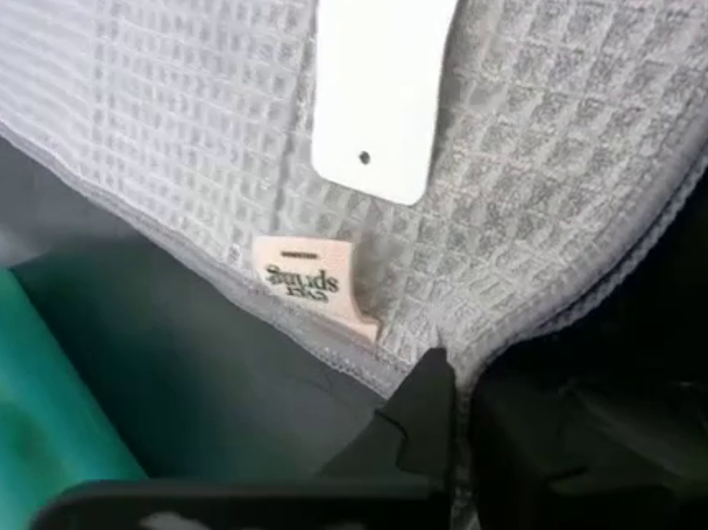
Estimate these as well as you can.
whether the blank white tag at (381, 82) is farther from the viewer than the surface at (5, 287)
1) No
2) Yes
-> 1
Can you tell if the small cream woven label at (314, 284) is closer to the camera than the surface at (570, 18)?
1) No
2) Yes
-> 1
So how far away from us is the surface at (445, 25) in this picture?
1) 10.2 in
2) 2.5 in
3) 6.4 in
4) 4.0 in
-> 4
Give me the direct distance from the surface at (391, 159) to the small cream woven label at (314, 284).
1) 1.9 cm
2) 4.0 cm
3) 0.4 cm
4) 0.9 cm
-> 2
